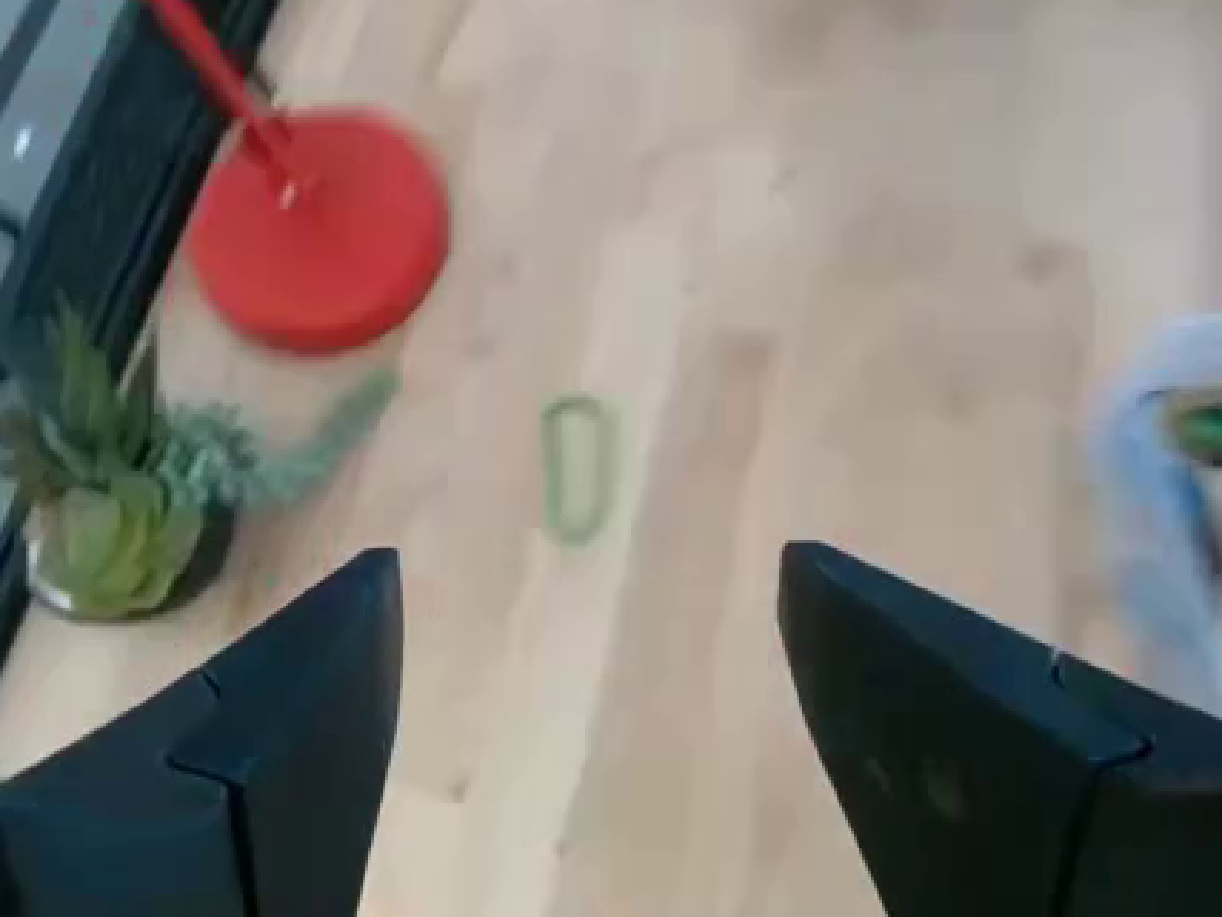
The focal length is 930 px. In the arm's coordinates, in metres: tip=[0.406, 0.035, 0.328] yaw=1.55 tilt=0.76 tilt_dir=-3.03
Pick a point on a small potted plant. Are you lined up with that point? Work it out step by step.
Small potted plant: pixel (135, 472)
Going straight down, the gripper lands at: (626, 742)
Gap right in the image ~ -0.211 m
Gap up in the image ~ 0.113 m
Image right, in the arm's axes = (cos(yaw), sin(yaw)) = (cos(1.55), sin(1.55)) = (0.021, 1.000)
Image up, in the arm's axes = (-sin(yaw), cos(yaw)) = (-1.000, 0.021)
Move = gap right * image right + gap up * image up = -0.211 * (0.021, 1.000) + 0.113 * (-1.000, 0.021) = (-0.117, -0.209) m
New position = tip + move = (0.406, 0.035) + (-0.117, -0.209) = (0.289, -0.174) m
Distance to move = sqrt((-0.117)**2 + (-0.209)**2) = 0.240 m
Lined up (within 0.02 m)? 0.240 >= 0.02, so no
